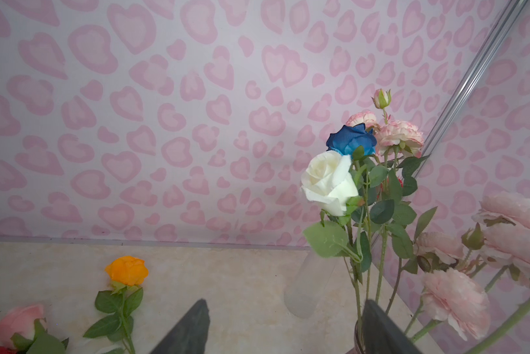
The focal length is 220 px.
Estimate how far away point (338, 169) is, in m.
0.19
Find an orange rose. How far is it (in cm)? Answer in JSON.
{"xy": [127, 270], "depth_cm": 44.7}
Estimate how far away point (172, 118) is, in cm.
49.2
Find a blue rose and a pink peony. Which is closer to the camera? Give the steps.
Blue rose: at (351, 136), depth: about 30.7 cm
Pink peony: at (454, 296), depth: about 26.1 cm
Compare the depths: 26.1 < 30.7
Closer: pink peony
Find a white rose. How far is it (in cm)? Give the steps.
Location: (327, 183)
Endpoints: (308, 165), (356, 195)
Size in the image = sqrt((356 - 308)^2 + (195 - 165)^2) = 57 px
Actual size: about 5.1 cm
Depth = focal length * actual size / size in the image = 220 * 5.1 / 57 = 19.7 cm
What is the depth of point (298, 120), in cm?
60.2
